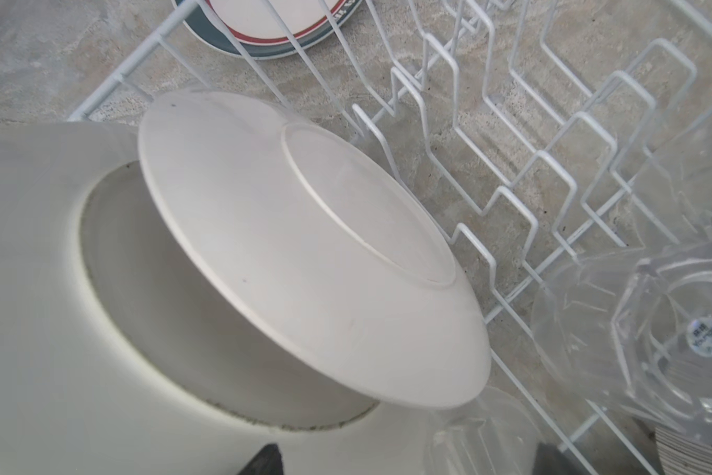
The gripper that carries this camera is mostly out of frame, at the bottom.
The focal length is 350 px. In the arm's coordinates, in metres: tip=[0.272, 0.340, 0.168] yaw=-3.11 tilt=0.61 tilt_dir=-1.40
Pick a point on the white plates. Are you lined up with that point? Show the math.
White plates: pixel (309, 255)
Going straight down, the gripper lands at: (427, 373)
Gap right in the picture ~ -0.029 m
Gap up in the picture ~ 0.055 m
Picture right, in the arm's axes = (cos(yaw), sin(yaw)) = (cos(-3.11), sin(-3.11)) = (-1.000, -0.032)
Picture up, in the arm's axes = (-sin(yaw), cos(yaw)) = (0.032, -1.000)
Move = gap right * picture right + gap up * picture up = -0.029 * (-1.000, -0.032) + 0.055 * (0.032, -1.000) = (0.031, -0.054) m
New position = tip + move = (0.272, 0.340) + (0.031, -0.054) = (0.303, 0.286) m
Length of the move = sqrt(0.031**2 + (-0.054)**2) = 0.062 m
Lined up (within 0.02 m)? 0.062 >= 0.02, so no
